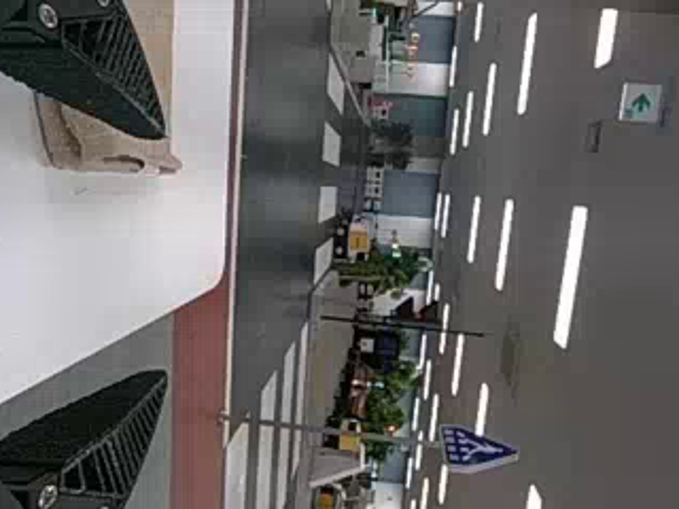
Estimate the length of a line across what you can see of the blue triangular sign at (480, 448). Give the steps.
True size: about 47.2 cm
Edge pixels: (444, 448), (514, 448)
Size in pixels = 514 - 444 = 70 px
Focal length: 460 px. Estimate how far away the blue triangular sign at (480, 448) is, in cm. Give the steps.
Depth = focal length * true size / size in pixels = 460 * 47.2 / 70 = 310.2 cm
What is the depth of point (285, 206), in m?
4.698
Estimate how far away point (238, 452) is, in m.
3.730
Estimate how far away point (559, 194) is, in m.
4.602
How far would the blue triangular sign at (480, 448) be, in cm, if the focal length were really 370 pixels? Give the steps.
Depth = focal length * true size / size in pixels = 370 * 47.2 / 70 = 249.5 cm
